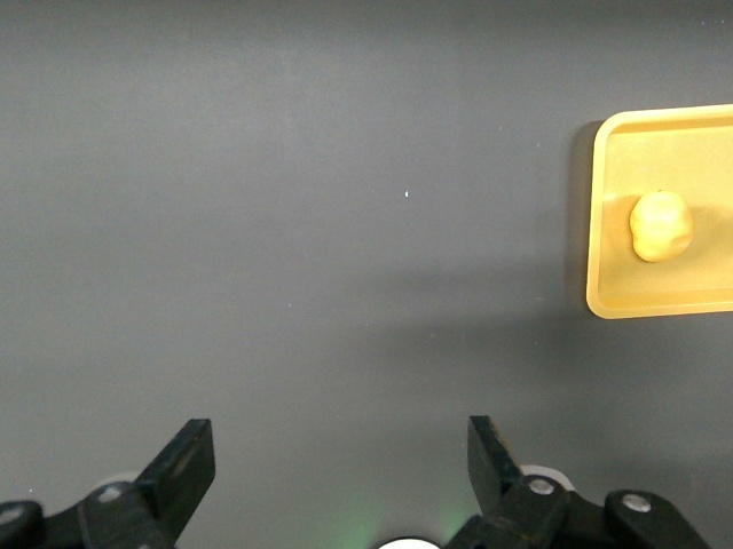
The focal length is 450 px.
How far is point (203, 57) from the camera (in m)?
0.537
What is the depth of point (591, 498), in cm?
70.0
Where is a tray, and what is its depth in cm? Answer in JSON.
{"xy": [670, 149], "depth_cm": 56.3}
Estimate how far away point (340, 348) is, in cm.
63.4
